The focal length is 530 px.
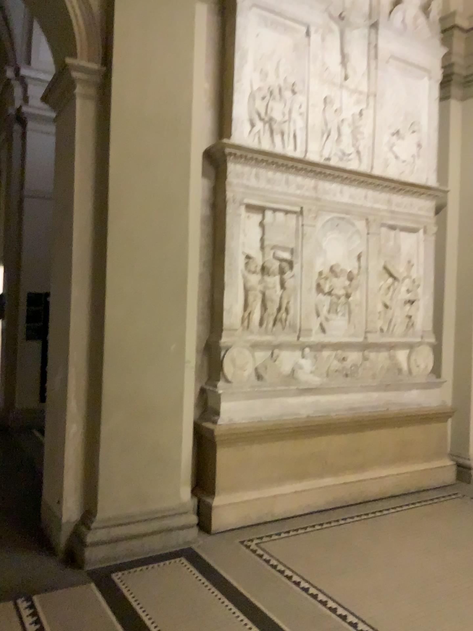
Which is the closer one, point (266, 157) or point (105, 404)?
point (105, 404)

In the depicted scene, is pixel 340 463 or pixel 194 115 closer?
pixel 194 115

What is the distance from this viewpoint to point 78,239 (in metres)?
3.58

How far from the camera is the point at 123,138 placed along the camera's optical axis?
347 centimetres

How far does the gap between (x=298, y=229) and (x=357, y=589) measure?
8.95 feet

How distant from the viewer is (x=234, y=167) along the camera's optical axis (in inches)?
162

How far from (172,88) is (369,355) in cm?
285

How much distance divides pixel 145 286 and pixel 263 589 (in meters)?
2.00

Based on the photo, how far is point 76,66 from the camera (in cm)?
351

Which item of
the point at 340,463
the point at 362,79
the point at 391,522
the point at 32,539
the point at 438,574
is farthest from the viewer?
the point at 362,79

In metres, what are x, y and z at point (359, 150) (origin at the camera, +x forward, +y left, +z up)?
(4.81, -1.13, 1.45)

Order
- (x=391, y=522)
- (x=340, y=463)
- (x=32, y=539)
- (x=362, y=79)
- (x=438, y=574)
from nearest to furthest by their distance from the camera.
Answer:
(x=438, y=574) < (x=32, y=539) < (x=391, y=522) < (x=340, y=463) < (x=362, y=79)

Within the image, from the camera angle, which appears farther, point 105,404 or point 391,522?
point 391,522

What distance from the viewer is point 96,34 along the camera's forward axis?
3.46m

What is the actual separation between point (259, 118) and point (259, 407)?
7.57 feet

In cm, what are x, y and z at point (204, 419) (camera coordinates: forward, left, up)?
(404, 24, -85)

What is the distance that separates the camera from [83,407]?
3541mm

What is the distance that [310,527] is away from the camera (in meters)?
3.97

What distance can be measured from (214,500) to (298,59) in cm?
366

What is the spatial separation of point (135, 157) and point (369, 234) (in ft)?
7.97

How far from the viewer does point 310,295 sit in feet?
15.0

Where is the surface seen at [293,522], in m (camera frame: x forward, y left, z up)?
(4.05, -0.44, -1.65)

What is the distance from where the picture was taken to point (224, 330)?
4.14 meters
